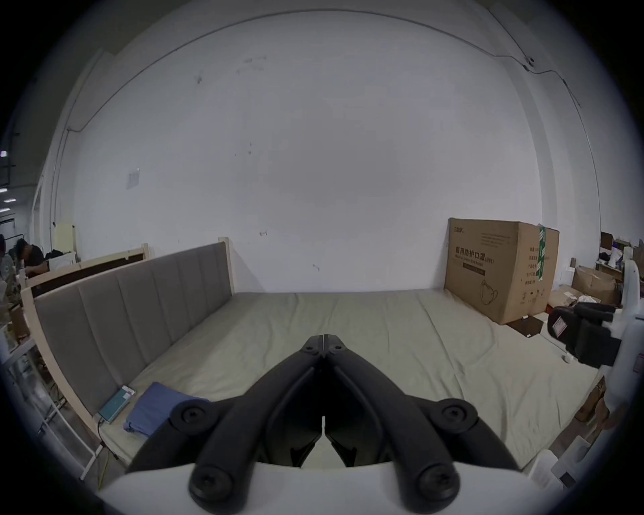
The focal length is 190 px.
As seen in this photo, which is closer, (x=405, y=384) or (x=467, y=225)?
(x=405, y=384)

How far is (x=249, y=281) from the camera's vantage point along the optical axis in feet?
4.01

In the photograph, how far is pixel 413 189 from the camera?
108.8cm

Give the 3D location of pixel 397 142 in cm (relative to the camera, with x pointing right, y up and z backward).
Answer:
(48.7, 75.1, -103.0)

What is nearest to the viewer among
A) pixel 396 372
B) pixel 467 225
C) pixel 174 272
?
pixel 396 372

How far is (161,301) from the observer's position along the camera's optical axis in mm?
555

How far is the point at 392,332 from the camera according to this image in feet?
2.34

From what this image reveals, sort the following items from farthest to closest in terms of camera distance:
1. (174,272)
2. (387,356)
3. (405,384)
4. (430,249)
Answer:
(430,249) > (174,272) > (387,356) > (405,384)

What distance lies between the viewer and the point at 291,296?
3.725 feet

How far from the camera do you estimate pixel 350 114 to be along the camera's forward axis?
100.2 centimetres

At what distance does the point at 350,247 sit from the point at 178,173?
4.554ft

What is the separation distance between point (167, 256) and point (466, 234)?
5.121ft

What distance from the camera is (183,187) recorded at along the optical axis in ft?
3.64

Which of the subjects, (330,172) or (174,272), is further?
(330,172)

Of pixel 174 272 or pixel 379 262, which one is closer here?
pixel 174 272

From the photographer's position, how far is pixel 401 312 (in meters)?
0.87

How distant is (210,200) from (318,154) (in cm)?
78.8

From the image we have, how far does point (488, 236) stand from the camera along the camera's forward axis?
0.74 metres

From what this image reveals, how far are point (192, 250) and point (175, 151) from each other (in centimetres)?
99.3

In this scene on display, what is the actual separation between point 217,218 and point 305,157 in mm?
704

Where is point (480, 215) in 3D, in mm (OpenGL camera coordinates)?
(1168, 321, -1072)

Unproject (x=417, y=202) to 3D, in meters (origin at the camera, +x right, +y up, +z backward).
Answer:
(0.614, 0.365, -1.103)

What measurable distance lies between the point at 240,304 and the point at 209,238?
0.53 meters
